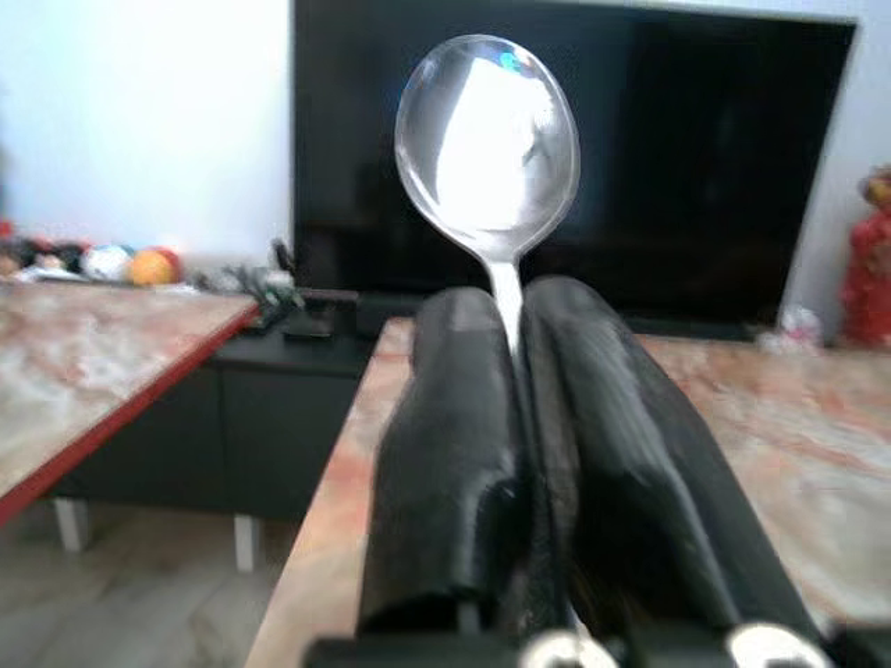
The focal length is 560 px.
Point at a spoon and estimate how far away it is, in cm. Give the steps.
Pixel: (487, 135)
Edges: (436, 227), (576, 137)
Span in pixels = √((576 - 436)² + (227 - 137)²) = 166 px
True span ≈ 3.8 cm
Depth = focal length · true span / span in pixels = 560 · 3.8 / 166 = 12.8 cm
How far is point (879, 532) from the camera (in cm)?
41.3
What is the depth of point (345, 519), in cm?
39.3
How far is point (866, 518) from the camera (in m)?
0.430
